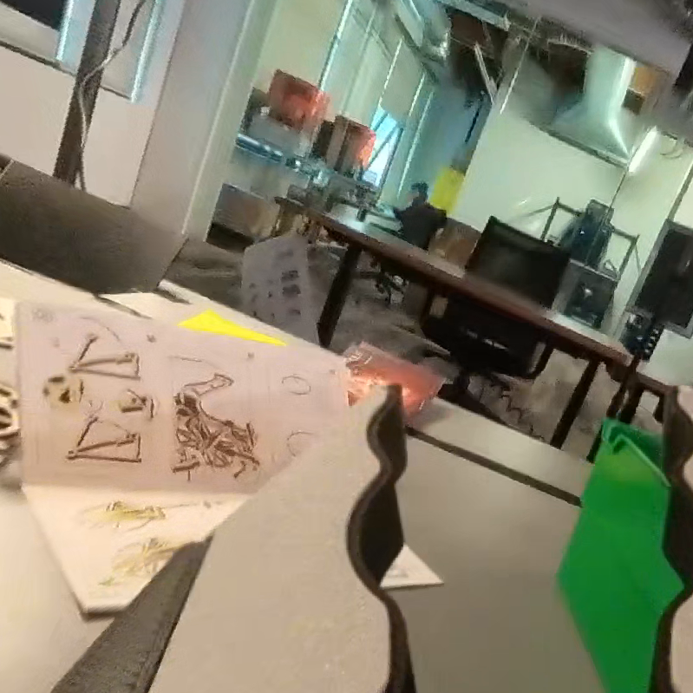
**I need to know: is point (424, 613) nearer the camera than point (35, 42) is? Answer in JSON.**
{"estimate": true}

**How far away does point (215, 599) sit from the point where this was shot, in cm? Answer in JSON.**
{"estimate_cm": 8.7}

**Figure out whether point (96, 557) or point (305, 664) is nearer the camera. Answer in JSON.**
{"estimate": "point (305, 664)"}

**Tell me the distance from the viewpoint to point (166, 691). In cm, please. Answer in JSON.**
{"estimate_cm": 7.6}

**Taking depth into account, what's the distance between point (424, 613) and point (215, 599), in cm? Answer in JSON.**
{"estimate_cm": 24.8}

